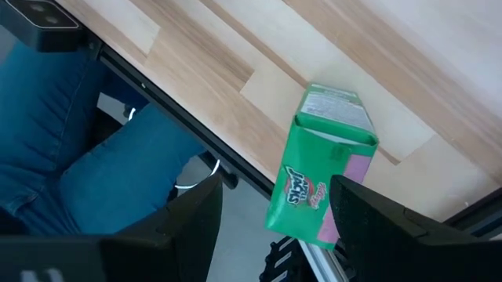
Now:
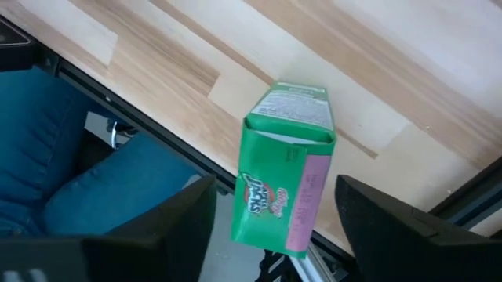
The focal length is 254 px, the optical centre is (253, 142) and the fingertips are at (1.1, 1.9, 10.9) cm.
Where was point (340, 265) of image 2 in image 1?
[349, 263]
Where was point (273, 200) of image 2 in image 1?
[312, 193]
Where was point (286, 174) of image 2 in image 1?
[328, 170]
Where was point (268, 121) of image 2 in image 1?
[316, 120]
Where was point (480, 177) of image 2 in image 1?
[500, 192]
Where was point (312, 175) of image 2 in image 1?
[353, 174]
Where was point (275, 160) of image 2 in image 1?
[319, 157]
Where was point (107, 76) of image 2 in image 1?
[146, 64]
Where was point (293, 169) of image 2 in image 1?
[336, 166]
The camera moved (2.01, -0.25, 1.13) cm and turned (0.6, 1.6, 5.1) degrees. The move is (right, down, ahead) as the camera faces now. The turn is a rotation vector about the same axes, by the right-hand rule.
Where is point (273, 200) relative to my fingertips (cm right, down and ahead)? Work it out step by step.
Match in image 1: (312, 193)
Lens distortion: small
Corrected for the turn = (312, 193) rotated by (-0.6, -1.6, -5.1) degrees = (309, 190)
Shift in x = 309 - 273 = 36 px
Pixels from centre = 309 - 253 = 56 px
Depth = (focal length × move right - pixels from centre × move ahead) / shift = (254 × 2.01 - 56 × 1.13) / 36 = (510.54 - 63.28) / 36 = 447.26 / 36 = 12.4 cm
Right of the camera = (x - centre x) × depth / focal length = (273 - 253) × 12.4 / 254 = 1.0 cm
Down from the camera = (y - centre y) × depth / focal length = (200 - 142) × 12.4 / 254 = 2.8 cm
From the fingertips = (right, down, depth) - fingertips = (1.0, 2.8, 12.4) - (1.1, 1.9, 10.9) = (-0.1, 0.9, 1.5) cm
Between the fingers? maybe
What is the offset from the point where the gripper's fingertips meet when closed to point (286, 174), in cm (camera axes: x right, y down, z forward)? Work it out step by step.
Match in image 1: (328, 170)
Lens distortion: small
Corrected for the turn = (328, 170) rotated by (-0.6, -1.6, -5.1) degrees = (323, 166)
Shift in x = 323 - 286 = 37 px
Pixels from centre = 323 - 253 = 70 px
Depth = (focal length × move right - pixels from centre × move ahead) / shift = (254 × 2.01 - 70 × 1.13) / 37 = (510.54 - 79.1) / 37 = 431.44 / 37 = 11.7 cm
Right of the camera = (x - centre x) × depth / focal length = (286 - 253) × 11.7 / 254 = 1.5 cm
Down from the camera = (y - centre y) × depth / focal length = (174 - 142) × 11.7 / 254 = 1.5 cm
From the fingertips = (right, down, depth) - fingertips = (1.5, 1.5, 11.7) - (1.1, 1.9, 10.9) = (0.4, -0.4, 0.8) cm
Between the fingers? maybe
